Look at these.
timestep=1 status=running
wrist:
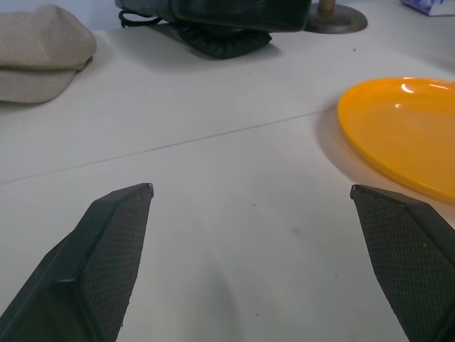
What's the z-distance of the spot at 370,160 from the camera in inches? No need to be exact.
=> 9
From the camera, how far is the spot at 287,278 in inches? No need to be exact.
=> 6
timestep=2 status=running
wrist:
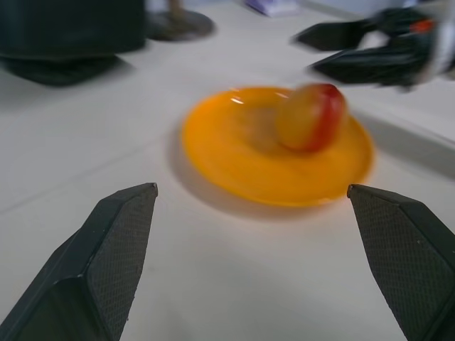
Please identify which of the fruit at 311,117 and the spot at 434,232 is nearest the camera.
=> spot at 434,232
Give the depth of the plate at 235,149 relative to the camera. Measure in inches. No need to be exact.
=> 11
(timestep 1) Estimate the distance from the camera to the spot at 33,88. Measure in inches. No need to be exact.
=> 13
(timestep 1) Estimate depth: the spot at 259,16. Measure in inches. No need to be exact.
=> 14
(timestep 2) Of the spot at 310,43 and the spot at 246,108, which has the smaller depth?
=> spot at 310,43
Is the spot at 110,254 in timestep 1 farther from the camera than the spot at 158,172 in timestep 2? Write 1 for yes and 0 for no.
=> 0
